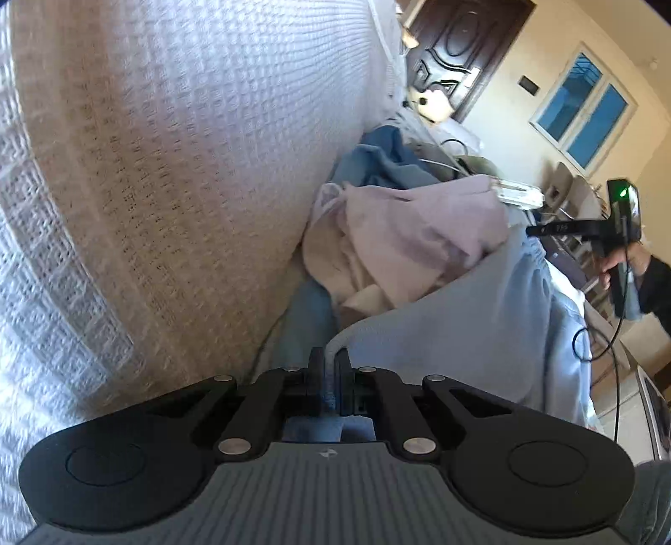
Which of these two is further from the camera: pixel (255,132), pixel (508,73)?
Pixel (508,73).
Pixel (210,371) — depth? [centimeters]
Its depth is about 14.4 centimetres.
Given pixel (422,202) and pixel (393,500), return the one farther from the camera.
Farther: pixel (422,202)
Pick the nearer of pixel (431,381) and pixel (184,248).
Pixel (431,381) is nearer.
